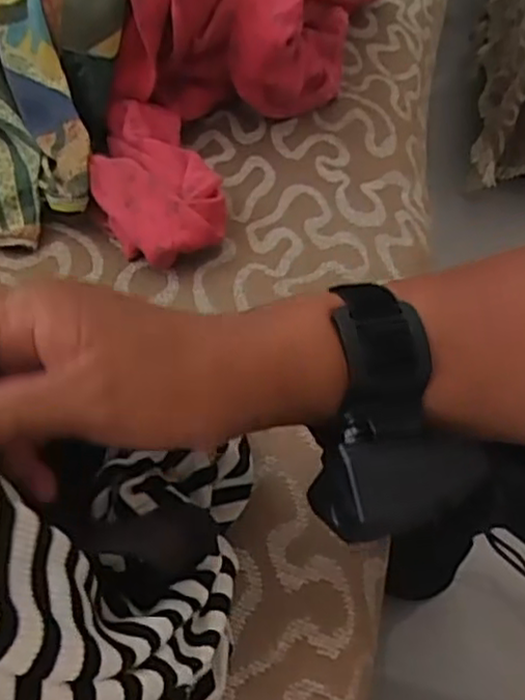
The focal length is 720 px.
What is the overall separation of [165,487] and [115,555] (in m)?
0.03

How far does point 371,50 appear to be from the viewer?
0.63m

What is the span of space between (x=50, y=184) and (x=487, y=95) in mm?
788

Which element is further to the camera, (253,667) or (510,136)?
(510,136)

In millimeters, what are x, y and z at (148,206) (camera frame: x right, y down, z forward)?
(-72, -90, 448)

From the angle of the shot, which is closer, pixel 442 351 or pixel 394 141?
pixel 442 351

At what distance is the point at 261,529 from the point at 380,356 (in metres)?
0.13

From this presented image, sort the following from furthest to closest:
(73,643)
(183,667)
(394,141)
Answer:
(394,141) > (183,667) > (73,643)

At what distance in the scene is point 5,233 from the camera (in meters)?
0.44

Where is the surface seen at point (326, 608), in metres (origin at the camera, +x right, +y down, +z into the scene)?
(0.030, 0.124, 0.351)

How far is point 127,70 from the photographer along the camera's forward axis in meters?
0.51

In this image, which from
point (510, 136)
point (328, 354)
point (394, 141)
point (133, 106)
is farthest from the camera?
point (510, 136)

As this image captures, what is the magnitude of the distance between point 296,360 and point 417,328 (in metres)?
0.05

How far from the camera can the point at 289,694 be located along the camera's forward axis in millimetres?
324

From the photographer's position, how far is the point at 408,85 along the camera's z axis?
0.62 meters

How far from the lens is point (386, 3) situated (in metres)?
0.66

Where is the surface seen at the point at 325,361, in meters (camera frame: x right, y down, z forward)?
(0.025, 0.004, 0.283)

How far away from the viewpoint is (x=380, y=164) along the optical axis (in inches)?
22.63

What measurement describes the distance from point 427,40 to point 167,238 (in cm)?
40.6

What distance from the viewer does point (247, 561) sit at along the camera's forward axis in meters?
0.35

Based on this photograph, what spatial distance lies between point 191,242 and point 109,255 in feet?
0.18

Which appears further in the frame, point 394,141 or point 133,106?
point 394,141

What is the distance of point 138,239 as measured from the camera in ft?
1.44
